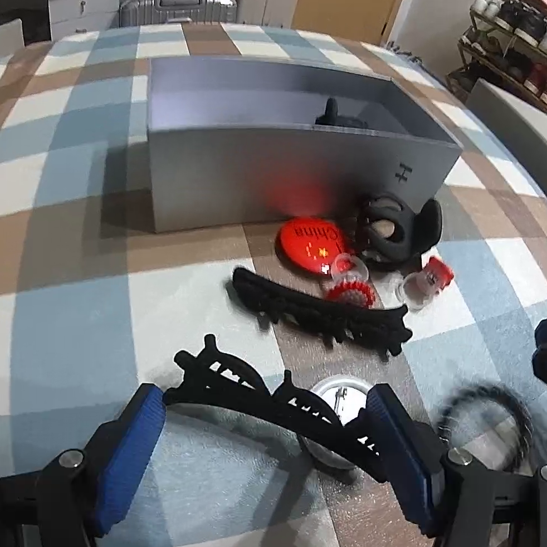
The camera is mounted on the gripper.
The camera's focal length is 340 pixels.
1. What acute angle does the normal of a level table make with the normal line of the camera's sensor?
37°.
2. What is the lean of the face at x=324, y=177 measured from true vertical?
1°.
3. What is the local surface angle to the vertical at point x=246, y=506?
90°.
